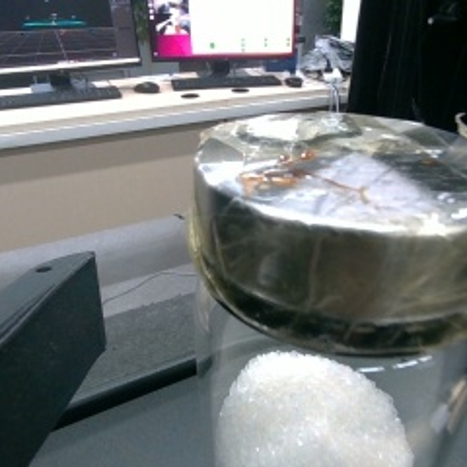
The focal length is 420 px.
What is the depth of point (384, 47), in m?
1.188
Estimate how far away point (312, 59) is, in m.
1.918
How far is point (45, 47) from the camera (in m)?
1.595
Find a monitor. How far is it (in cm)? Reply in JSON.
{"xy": [216, 32], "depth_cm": 173.8}
